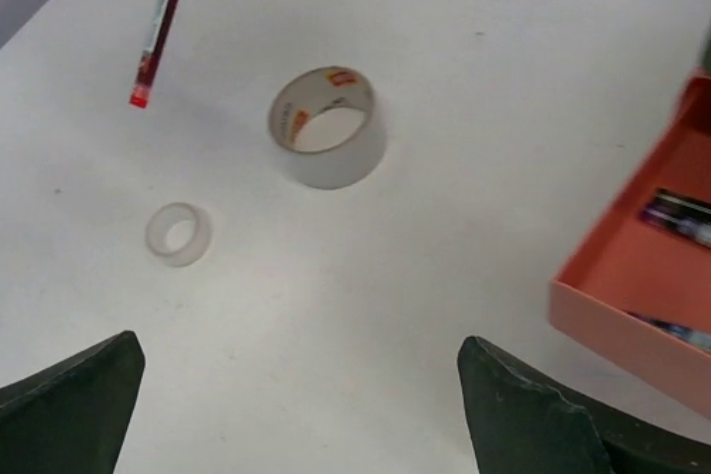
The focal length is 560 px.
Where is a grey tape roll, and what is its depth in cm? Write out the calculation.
Pixel: (324, 89)
Edge pixels: (309, 73), (346, 184)
Size in pixels = √((346 - 309)² + (184 - 73)²) = 117 px
True size ≈ 9.5 cm
Depth = focal length · true size / size in pixels = 560 · 9.5 / 117 = 45.5 cm
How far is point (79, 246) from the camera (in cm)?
49.4
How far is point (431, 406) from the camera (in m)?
0.35
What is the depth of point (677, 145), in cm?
27.9
